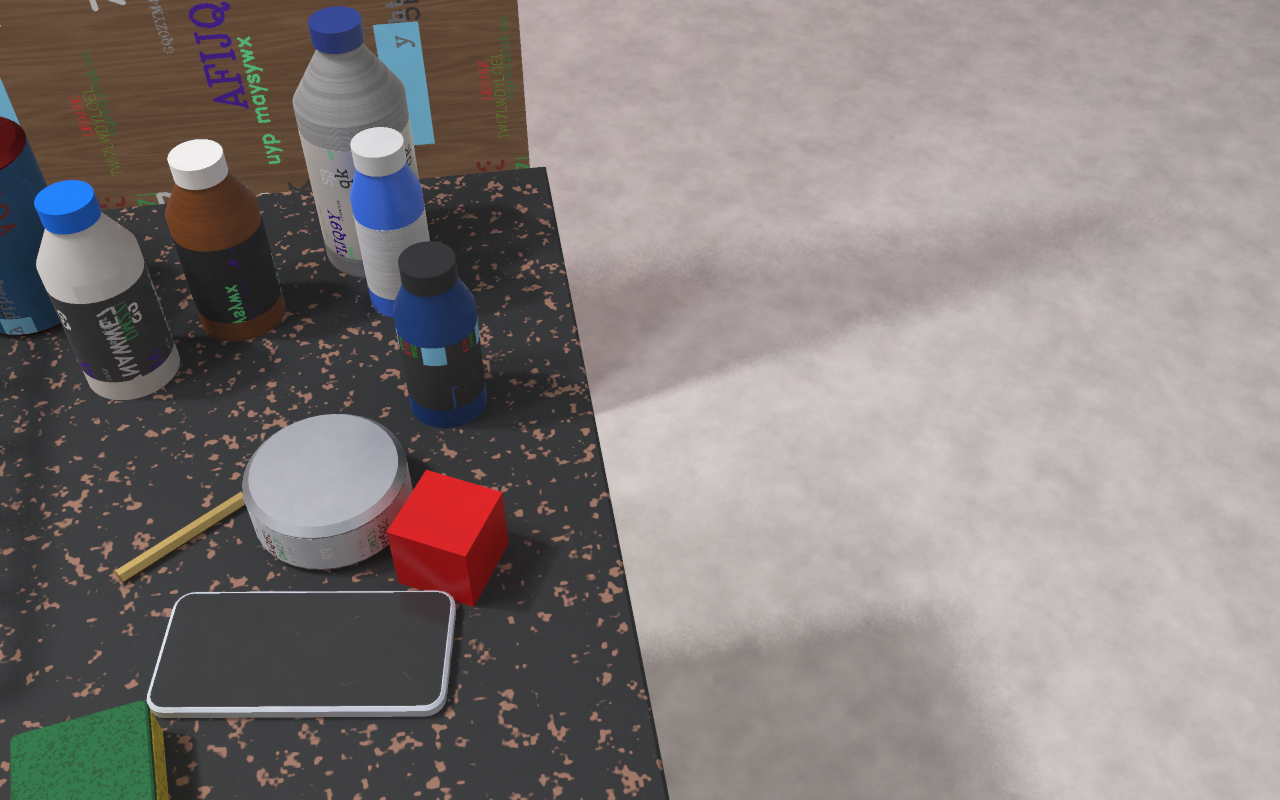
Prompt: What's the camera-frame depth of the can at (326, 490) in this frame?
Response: About 64.4 cm

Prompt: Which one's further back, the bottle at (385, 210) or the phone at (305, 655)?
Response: The bottle

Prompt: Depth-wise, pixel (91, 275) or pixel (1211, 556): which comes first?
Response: Pixel (91, 275)

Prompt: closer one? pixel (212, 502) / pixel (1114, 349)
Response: Pixel (212, 502)

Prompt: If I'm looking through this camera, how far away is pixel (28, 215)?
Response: About 72.3 cm

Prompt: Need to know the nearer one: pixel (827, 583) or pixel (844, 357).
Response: Pixel (827, 583)

